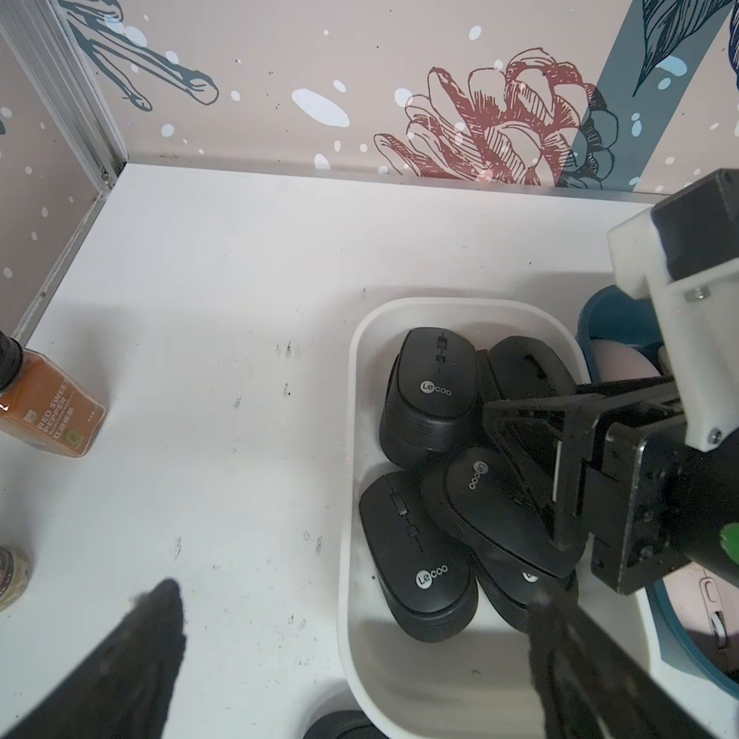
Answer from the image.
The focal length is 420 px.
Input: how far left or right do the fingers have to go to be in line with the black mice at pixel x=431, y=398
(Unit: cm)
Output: right 5.2
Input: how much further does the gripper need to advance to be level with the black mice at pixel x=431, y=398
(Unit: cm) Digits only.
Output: 17.0
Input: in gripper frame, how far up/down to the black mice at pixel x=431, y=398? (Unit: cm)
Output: down 5.5
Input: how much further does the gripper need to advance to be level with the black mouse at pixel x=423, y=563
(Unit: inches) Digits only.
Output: 4.5
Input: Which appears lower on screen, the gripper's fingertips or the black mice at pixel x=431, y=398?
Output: the gripper's fingertips
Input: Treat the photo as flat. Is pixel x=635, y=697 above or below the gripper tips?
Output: below
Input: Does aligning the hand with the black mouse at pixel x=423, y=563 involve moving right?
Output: yes
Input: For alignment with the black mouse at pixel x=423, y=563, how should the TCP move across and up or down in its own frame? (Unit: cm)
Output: right 4.4; down 13.1
